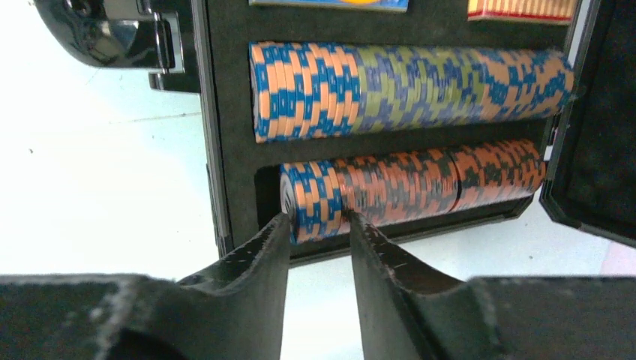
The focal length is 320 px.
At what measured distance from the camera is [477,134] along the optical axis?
0.183 meters

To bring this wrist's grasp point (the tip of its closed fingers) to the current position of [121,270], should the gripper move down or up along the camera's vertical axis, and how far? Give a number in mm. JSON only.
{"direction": "down", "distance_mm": 35}

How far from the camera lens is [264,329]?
0.084 meters

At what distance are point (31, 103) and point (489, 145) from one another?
233 millimetres

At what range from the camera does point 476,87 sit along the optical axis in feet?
0.491

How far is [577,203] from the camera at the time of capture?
0.692ft

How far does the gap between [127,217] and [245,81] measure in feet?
0.362

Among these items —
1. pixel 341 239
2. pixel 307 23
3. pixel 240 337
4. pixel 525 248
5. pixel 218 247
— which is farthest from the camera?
pixel 525 248

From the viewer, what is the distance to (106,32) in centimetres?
12.3

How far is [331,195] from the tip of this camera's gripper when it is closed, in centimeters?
1.3

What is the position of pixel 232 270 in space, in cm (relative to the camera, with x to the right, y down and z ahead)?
(-2.2, 2.2, 8.1)

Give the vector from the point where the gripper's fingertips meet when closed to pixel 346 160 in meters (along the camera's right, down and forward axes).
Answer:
(0.013, -0.027, 0.005)

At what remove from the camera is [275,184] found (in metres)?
0.148

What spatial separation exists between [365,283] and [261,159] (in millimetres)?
70

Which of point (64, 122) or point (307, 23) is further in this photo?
point (64, 122)

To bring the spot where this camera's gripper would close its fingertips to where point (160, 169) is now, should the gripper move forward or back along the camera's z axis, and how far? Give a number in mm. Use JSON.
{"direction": "forward", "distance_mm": 27}

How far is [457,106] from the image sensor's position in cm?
15.1

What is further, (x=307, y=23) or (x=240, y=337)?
(x=307, y=23)

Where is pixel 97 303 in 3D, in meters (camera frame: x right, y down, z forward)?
(-0.023, 0.012, 0.032)

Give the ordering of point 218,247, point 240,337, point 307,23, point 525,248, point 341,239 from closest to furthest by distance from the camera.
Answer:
point 240,337, point 307,23, point 218,247, point 341,239, point 525,248

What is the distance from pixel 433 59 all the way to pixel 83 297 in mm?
148

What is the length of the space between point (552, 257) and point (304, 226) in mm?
338

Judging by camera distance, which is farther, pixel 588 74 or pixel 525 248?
pixel 525 248

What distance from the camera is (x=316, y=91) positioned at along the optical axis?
12.3 cm

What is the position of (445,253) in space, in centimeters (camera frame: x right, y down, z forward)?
(10.9, 6.4, 28.3)

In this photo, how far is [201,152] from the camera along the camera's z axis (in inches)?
7.16

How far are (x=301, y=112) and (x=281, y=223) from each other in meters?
0.043
